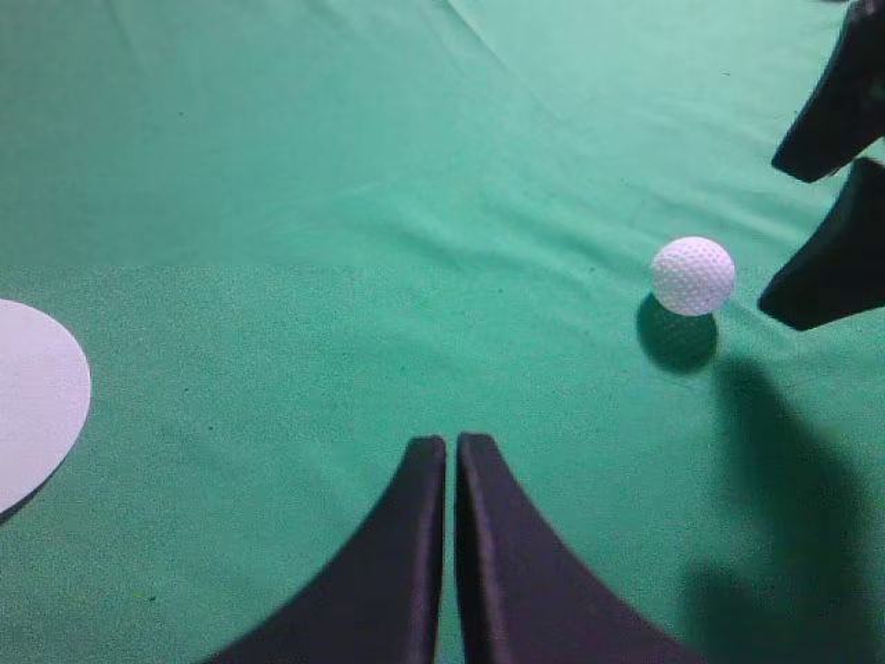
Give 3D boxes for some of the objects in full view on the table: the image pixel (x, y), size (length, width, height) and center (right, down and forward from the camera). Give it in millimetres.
white golf ball: [692, 275], [34, 31, 38], [119, -22, 334] mm

